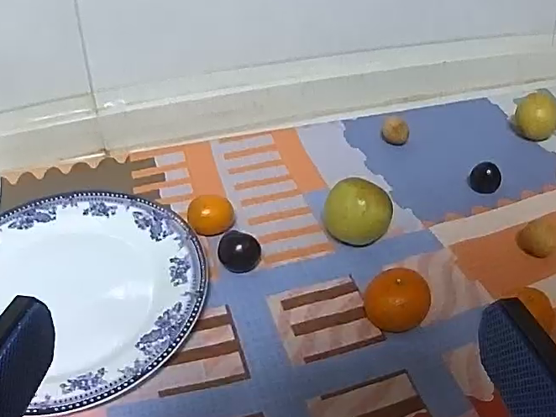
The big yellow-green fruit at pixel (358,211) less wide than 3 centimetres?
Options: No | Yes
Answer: No
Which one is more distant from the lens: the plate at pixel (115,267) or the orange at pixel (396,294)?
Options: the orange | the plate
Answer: the plate
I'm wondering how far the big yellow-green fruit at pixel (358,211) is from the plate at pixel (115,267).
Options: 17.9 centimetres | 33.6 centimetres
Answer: 17.9 centimetres
